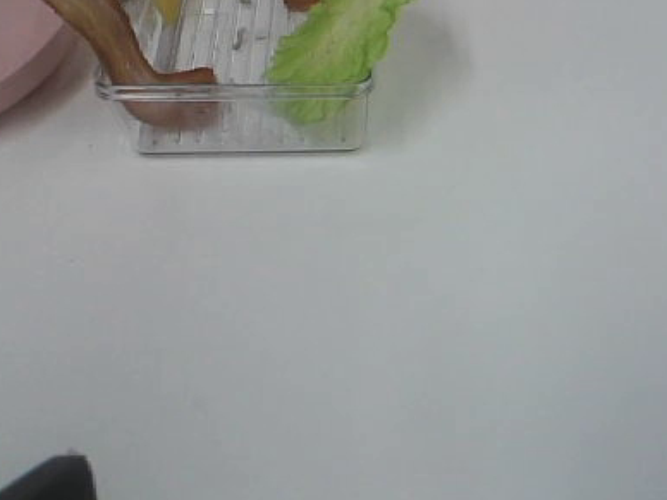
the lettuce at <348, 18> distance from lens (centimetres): 44.6
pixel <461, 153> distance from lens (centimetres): 44.4
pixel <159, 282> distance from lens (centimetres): 40.6
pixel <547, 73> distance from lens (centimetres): 47.7
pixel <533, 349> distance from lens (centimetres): 37.1
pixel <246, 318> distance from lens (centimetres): 39.1
